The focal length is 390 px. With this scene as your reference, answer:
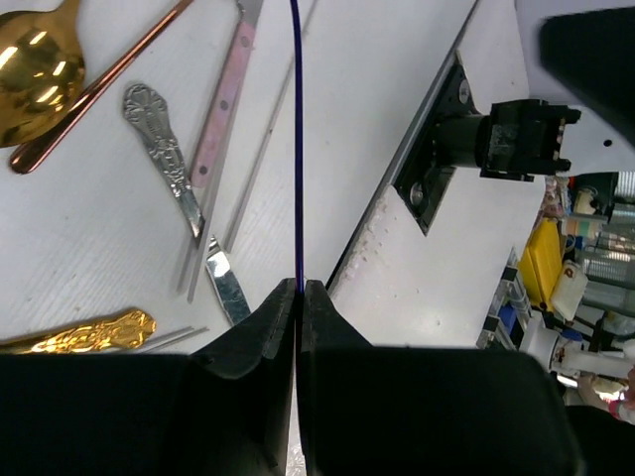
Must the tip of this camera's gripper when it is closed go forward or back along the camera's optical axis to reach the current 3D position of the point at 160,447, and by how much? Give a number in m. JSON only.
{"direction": "back", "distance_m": 0.110}

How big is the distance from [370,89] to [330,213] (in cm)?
12.8

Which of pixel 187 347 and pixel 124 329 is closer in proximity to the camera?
pixel 124 329

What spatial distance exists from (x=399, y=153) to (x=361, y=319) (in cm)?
19.4

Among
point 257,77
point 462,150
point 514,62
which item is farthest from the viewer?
point 514,62

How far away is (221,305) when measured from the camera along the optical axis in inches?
11.65

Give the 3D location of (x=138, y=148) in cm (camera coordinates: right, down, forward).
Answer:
(-10.4, -5.7, 22.8)

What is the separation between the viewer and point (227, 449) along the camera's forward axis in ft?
0.20

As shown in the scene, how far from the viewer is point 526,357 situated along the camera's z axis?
3.4 cm

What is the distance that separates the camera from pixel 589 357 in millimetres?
841

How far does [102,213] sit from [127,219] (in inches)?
0.58

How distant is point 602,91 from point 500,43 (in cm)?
55.8

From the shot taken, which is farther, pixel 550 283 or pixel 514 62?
pixel 550 283

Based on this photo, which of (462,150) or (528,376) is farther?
(462,150)

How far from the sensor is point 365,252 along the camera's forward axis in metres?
0.42

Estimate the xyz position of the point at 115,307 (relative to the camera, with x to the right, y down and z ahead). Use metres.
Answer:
(-0.122, 0.039, 0.237)

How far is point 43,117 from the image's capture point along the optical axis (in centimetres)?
18.7

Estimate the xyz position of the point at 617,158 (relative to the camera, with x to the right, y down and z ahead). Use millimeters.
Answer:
(285, -81, 359)

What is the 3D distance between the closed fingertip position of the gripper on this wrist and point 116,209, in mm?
139

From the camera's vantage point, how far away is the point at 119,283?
0.24 meters

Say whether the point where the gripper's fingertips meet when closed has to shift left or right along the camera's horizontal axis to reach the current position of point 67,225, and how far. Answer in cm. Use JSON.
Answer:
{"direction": "left", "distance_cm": 12.8}

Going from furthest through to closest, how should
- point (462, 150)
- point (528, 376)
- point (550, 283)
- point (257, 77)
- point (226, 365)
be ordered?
1. point (550, 283)
2. point (462, 150)
3. point (257, 77)
4. point (226, 365)
5. point (528, 376)

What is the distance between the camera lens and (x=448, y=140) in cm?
45.8

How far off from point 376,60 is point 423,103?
0.10 meters

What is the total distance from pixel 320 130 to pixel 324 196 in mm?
59

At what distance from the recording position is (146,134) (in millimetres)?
228

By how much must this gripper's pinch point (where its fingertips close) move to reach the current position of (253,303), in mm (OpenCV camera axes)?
(-44, 32, 172)
